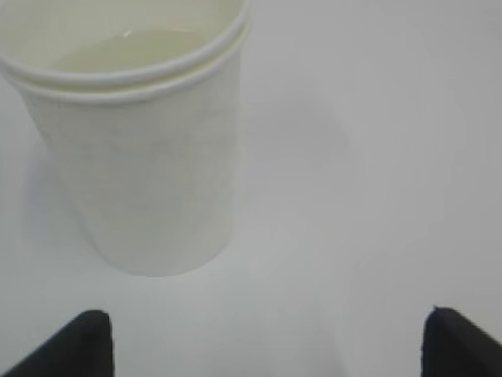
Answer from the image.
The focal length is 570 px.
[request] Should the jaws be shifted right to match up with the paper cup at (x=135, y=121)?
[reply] no
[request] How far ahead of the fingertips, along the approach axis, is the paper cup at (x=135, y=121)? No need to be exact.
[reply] 0.04 meters
